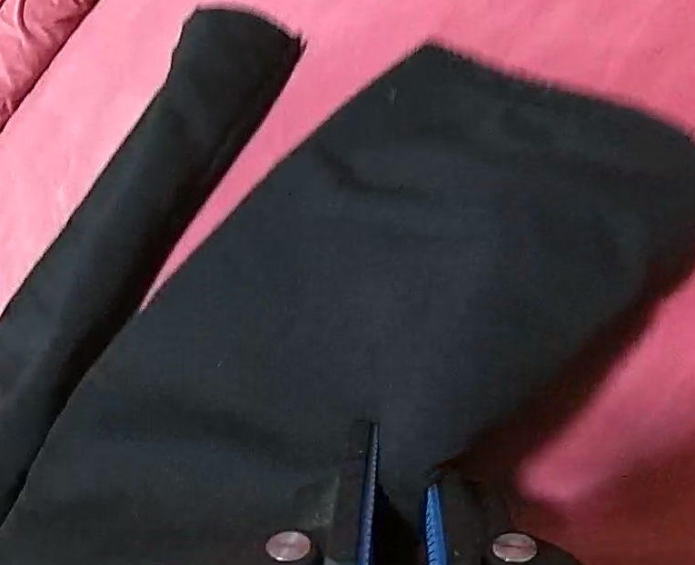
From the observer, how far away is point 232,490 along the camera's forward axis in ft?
0.56

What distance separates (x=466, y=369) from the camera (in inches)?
5.55

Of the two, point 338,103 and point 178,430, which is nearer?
point 178,430

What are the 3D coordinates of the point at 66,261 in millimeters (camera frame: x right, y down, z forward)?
(-159, -12, 286)

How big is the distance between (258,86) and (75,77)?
1.667 ft

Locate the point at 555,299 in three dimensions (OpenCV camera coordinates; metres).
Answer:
(0.052, 0.004, 0.134)

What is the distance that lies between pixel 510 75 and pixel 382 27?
95 millimetres

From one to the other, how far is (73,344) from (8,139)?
72.0 centimetres

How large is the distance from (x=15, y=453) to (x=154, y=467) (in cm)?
10.5

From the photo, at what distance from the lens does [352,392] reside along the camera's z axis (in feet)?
0.52

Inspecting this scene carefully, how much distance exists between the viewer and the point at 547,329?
0.434 feet

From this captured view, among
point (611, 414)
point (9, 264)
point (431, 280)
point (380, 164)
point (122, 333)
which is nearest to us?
point (611, 414)

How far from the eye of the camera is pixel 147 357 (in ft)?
0.70

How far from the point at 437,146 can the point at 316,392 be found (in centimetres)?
8.9

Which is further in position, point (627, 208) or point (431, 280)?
point (431, 280)

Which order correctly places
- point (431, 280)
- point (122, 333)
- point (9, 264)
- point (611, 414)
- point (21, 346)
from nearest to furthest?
point (611, 414)
point (431, 280)
point (122, 333)
point (21, 346)
point (9, 264)

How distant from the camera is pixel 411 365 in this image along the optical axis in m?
0.15

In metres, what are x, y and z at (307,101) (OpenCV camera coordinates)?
(-0.020, -0.085, 0.252)

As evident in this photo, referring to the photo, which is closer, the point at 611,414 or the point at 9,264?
the point at 611,414

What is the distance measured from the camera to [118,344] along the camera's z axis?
0.22 meters

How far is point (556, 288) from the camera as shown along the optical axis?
0.442 feet

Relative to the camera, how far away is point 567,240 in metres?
0.14

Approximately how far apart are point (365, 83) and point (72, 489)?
21.8 centimetres
